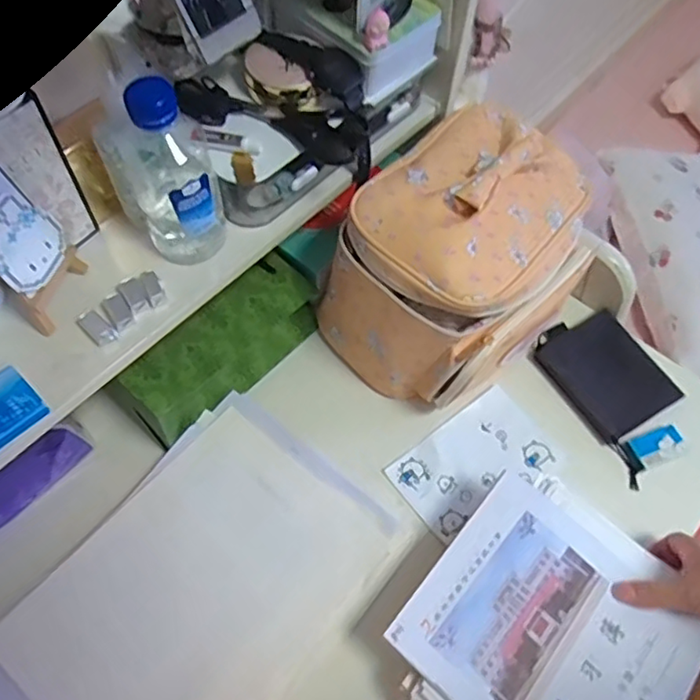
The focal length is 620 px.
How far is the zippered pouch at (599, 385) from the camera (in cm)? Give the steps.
Opposite edges: (561, 324), (644, 423)
Physical span ≈ 13.5 cm
Span in the image = √((644 − 561)² + (423 − 324)²) = 129 px
Distance from the camera = focal length × physical span ÷ span in the image = 620 × 13.5 ÷ 129 = 64.9 cm
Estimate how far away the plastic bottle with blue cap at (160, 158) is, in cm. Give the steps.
Opposite edges: (135, 78), (202, 261)
Physical span ≈ 14.7 cm
Span in the image = √((202 − 135)² + (261 − 78)²) = 195 px
Distance from the camera = focal length × physical span ÷ span in the image = 620 × 14.7 ÷ 195 = 46.7 cm
